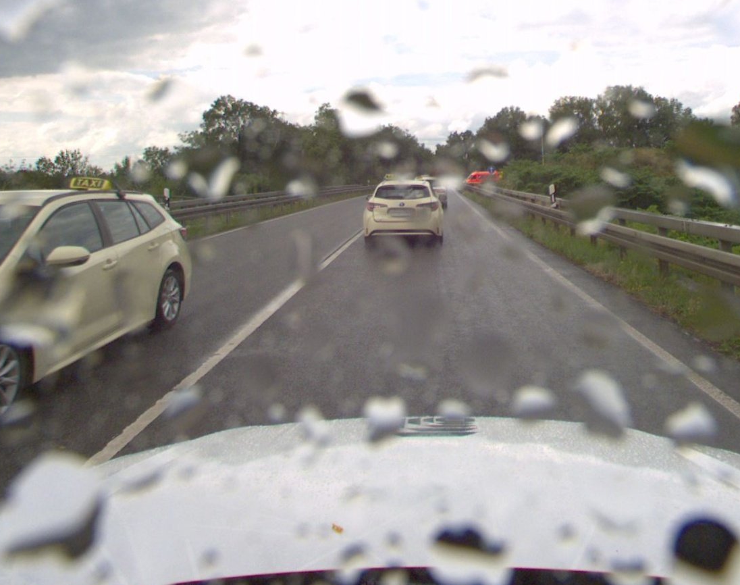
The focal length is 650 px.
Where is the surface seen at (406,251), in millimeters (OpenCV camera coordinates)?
(752, -831, 13461)

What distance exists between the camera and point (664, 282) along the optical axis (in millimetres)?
8808

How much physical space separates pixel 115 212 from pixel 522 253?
27.9 ft

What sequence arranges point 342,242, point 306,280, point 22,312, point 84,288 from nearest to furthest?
1. point 22,312
2. point 84,288
3. point 306,280
4. point 342,242

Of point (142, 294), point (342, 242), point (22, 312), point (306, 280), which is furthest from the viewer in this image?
point (342, 242)

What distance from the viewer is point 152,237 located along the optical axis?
6.60 m

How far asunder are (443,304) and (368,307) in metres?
0.88

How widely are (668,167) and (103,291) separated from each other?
225 ft

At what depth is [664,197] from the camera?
40549mm

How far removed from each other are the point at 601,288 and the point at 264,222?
15.3m

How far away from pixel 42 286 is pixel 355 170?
72.0 metres

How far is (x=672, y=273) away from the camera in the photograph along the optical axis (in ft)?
29.7

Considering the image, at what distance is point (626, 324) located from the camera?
21.7ft

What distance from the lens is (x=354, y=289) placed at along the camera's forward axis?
29.7 feet

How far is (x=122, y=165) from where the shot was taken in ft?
221

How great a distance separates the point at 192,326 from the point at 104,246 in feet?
5.22

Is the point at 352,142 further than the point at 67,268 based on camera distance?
Yes

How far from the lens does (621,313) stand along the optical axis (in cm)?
712

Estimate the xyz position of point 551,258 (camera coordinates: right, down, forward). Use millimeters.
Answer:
(3298, -600, 11734)

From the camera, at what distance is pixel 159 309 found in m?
6.71

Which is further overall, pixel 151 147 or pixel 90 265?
pixel 151 147

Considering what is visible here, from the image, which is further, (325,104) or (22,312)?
(325,104)

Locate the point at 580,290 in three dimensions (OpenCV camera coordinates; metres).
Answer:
(2.75, -0.03, 8.49)
